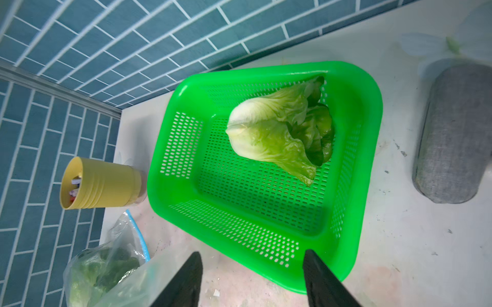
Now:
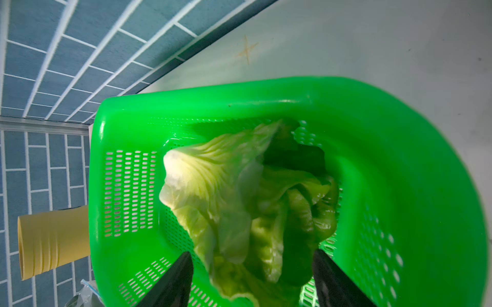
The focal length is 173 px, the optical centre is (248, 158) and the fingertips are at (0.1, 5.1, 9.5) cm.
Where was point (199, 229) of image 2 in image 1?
[271, 125]
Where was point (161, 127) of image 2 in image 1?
[214, 103]
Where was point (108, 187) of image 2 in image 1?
[171, 136]
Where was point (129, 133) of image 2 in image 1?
[193, 102]
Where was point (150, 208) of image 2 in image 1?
[191, 163]
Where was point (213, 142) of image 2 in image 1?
[277, 92]
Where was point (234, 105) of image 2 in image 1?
[288, 74]
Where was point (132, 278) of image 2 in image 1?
[177, 204]
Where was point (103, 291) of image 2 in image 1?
[157, 208]
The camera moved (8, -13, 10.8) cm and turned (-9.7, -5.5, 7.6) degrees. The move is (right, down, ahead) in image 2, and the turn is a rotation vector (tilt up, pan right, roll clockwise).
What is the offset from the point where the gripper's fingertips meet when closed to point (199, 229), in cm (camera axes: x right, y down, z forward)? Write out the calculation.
In image 1: (271, 125)
Lens distortion: small
Without the rotation = (271, 125) rotated by (9.7, 5.5, -7.6) degrees = (283, 88)
Parallax in y = 88 - 229 = -141 px
Pixels from centre = 88 - 158 = -70 px
Depth = (focal length * move down - pixels from centre * move ahead) / parallax = (173 * (-13) - (-70) * 10.8) / (-141) = (-2249 - (-756)) / (-141) = -1493 / (-141) = 10.6 cm
Right of the camera ~ -3.0 cm
Down from the camera ~ 4.0 cm
From the fingertips = (right, down, depth) - fingertips = (-3.0, 4.0, 10.6) - (0.1, 5.1, 9.5) = (-3.1, -1.1, 1.1) cm
Between the fingers? maybe
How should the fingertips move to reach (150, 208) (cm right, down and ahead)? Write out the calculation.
In image 1: (191, 163)
Lens distortion: small
Without the rotation = (191, 163) rotated by (9.7, 5.5, -7.6) degrees = (208, 140)
Parallax in y = 140 - 208 = -68 px
Pixels from centre = 140 - 158 = -18 px
Depth = (focal length * move down - pixels from centre * move ahead) / parallax = (173 * (-13) - (-18) * 10.8) / (-68) = (-2249 - (-194.4)) / (-68) = -2054.6 / (-68) = 30.2 cm
Right of the camera ~ -17.0 cm
Down from the camera ~ 8.1 cm
From the fingertips = (right, down, depth) - fingertips = (-17.0, 8.1, 30.2) - (0.1, 5.1, 9.5) = (-17.1, 3.0, 20.7) cm
Between the fingers? no
